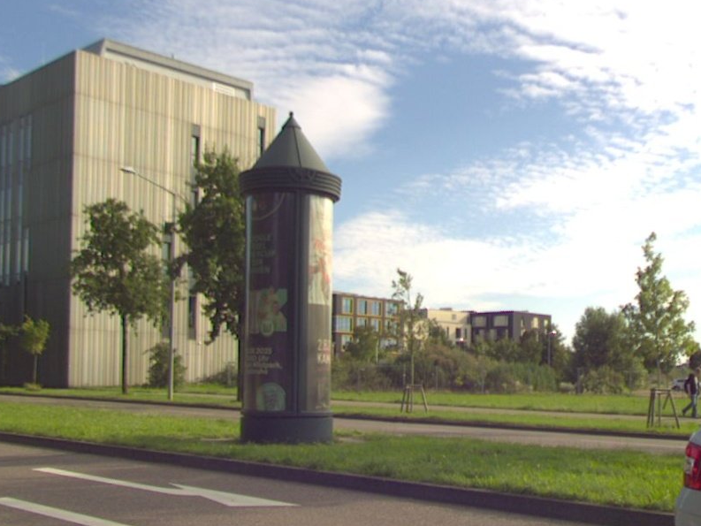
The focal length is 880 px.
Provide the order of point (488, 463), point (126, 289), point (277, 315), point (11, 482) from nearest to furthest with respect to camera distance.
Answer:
point (488, 463) < point (11, 482) < point (277, 315) < point (126, 289)

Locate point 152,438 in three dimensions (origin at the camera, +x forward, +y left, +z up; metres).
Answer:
(14.81, 3.27, -2.86)

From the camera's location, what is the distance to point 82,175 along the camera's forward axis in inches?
2588

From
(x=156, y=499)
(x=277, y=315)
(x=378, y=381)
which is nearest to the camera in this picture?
(x=156, y=499)

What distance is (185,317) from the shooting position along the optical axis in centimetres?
7036

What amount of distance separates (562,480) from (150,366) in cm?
6177

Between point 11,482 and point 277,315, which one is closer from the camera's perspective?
point 11,482

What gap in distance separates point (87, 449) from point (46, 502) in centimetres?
506

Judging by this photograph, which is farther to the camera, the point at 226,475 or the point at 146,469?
the point at 146,469

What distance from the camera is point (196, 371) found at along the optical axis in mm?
70487

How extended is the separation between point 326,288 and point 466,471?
218 inches

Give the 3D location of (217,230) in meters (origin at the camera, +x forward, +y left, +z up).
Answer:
(35.47, 5.12, 1.18)

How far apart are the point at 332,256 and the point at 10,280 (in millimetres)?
62399

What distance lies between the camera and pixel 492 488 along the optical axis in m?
8.82

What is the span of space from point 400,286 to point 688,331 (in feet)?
34.3

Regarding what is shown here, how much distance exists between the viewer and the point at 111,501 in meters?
9.59

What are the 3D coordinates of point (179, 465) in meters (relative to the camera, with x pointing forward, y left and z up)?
(12.50, 2.40, -2.78)

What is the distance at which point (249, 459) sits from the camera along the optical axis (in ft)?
38.6

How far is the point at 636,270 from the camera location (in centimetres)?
2383

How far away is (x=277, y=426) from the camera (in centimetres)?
1388

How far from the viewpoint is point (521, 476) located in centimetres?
914

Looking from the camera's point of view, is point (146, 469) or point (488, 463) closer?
point (488, 463)

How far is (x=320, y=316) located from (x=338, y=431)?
125 inches
